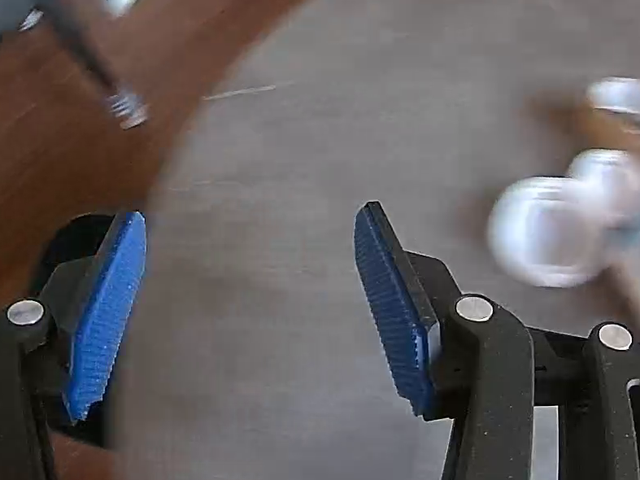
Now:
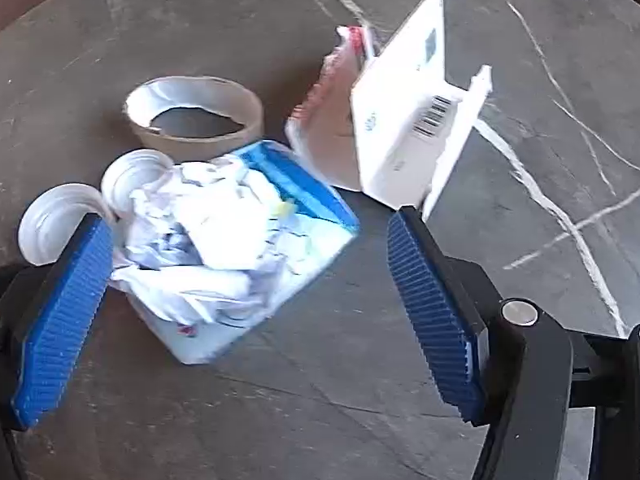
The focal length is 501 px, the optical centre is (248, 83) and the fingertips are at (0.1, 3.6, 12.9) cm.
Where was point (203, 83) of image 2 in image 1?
out of view
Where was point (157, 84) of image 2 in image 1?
[617, 84]
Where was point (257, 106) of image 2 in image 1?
out of view
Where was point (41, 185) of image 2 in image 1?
[488, 170]
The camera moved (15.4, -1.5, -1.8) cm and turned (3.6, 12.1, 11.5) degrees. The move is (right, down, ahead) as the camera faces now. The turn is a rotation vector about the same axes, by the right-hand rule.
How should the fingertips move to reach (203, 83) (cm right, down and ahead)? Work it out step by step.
Match in image 1: out of view, so can't triangulate
Depth by eye ≈ 21.4 cm
Right of the camera = (x - centre x) * depth / focal length = (203 - 248) * 21.4 / 501 = -1.9 cm
Down from the camera = (y - centre y) * depth / focal length = (83 - 83) * 21.4 / 501 = 0.0 cm
Offset = (right, down, depth) - fingertips = (-1.9, 0.0, 21.4) - (0.1, 3.6, 12.9) = (-2.0, -3.6, 8.5) cm
Between the fingers? no
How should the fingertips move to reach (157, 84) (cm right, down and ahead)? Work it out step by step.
Match in image 1: (617, 84)
Lens distortion: too large to triangulate
Depth by eye ≈ 21.7 cm
Right of the camera = (x - centre x) * depth / focal length = (157 - 248) * 21.7 / 501 = -3.9 cm
Down from the camera = (y - centre y) * depth / focal length = (84 - 83) * 21.7 / 501 = 0.0 cm
Offset = (right, down, depth) - fingertips = (-3.9, 0.0, 21.7) - (0.1, 3.6, 12.9) = (-4.0, -3.6, 8.8) cm
Between the fingers? no
